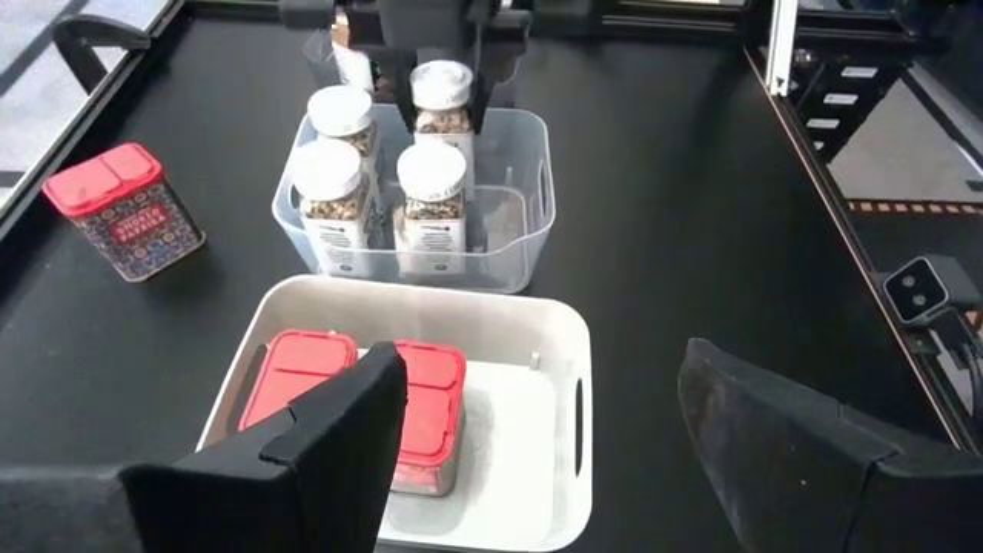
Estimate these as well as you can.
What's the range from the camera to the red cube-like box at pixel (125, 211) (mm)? 349 millimetres
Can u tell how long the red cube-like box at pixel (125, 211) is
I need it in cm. 9.1 centimetres
